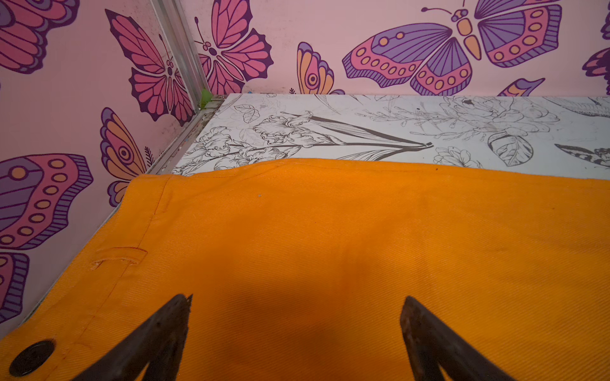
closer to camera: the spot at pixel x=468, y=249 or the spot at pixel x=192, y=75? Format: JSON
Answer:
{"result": "spot at pixel x=468, y=249"}
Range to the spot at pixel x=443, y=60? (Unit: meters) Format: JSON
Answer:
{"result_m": 0.352}
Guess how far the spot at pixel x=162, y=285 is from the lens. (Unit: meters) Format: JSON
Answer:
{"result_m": 0.175}
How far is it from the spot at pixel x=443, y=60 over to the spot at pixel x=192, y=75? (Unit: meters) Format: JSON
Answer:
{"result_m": 0.444}
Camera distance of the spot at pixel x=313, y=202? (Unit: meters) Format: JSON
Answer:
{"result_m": 0.215}
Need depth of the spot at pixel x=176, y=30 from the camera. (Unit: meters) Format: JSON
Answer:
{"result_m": 0.365}
